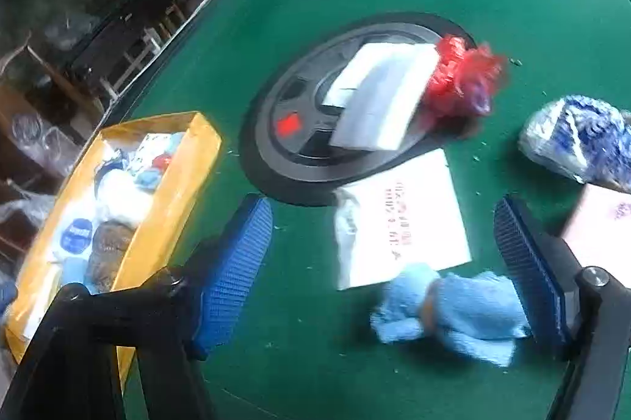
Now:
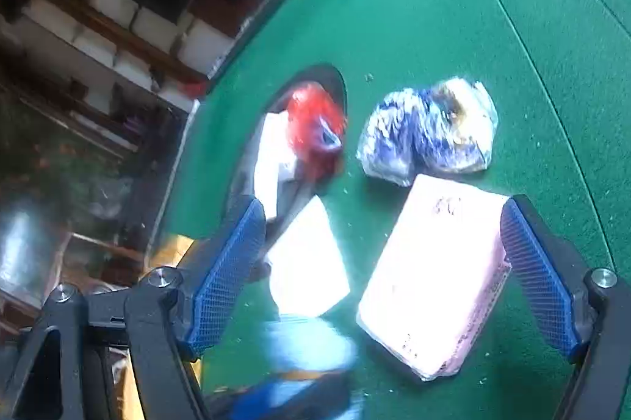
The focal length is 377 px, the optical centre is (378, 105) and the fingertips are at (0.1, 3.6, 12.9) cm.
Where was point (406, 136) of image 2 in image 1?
[603, 142]
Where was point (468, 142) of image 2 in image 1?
out of view
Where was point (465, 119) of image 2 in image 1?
out of view
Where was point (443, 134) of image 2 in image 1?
out of view
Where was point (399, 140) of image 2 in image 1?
[592, 142]
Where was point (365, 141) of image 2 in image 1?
[541, 123]
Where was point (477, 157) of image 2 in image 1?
out of view
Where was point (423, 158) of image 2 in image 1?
[602, 166]
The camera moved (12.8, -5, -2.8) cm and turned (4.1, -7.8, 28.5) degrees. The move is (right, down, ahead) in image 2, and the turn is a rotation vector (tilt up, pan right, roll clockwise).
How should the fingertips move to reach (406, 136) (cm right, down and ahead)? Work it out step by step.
In image 1: (603, 142)
Lens distortion: too large to triangulate
Depth ≈ 19.5 cm
Right of the camera = (x - centre x) * depth / focal length = (406 - 378) * 19.5 / 377 = 1.4 cm
Down from the camera = (y - centre y) * depth / focal length = (136 - 105) * 19.5 / 377 = 1.6 cm
From the fingertips = (right, down, depth) - fingertips = (1.4, 1.6, 19.5) - (0.1, 3.6, 12.9) = (1.3, -2.0, 6.6) cm
Would the fingertips close on that exact spot? no
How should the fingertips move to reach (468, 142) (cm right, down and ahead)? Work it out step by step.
In image 1: out of view, so can't triangulate
Depth ≈ 17.3 cm
Right of the camera = (x - centre x) * depth / focal length = (468 - 378) * 17.3 / 377 = 4.1 cm
Down from the camera = (y - centre y) * depth / focal length = (142 - 105) * 17.3 / 377 = 1.7 cm
From the fingertips = (right, down, depth) - fingertips = (4.1, 1.7, 17.3) - (0.1, 3.6, 12.9) = (4.0, -1.9, 4.4) cm
Would the fingertips close on that exact spot? no
